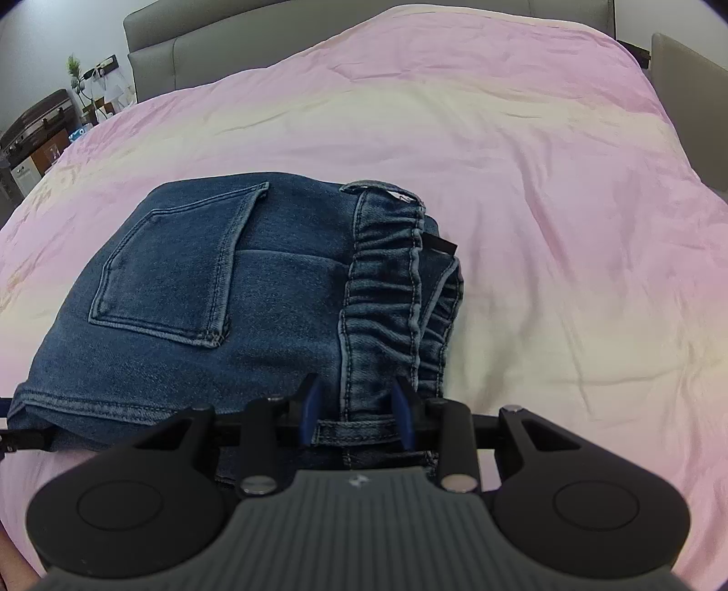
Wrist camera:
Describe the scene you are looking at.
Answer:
A folded blue denim garment lies on a bed covered with a sheet in soft pink and pale yellow. A grey padded headboard stands behind the bed, and some small items are in the background on the left. Black gripper parts are visible at the bottom of the view.
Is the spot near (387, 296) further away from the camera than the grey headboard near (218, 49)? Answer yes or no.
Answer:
No.
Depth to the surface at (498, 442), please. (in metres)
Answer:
Somewhere near 0.086 m.
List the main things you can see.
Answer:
Denim garment, bed, headboard, gripper
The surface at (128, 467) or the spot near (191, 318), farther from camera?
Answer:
Probably the spot near (191, 318).
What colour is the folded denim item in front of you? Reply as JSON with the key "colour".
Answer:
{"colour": "blue"}
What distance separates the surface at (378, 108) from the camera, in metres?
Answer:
It's roughly 0.457 m from the lens.
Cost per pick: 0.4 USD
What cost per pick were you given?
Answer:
0.4 USD
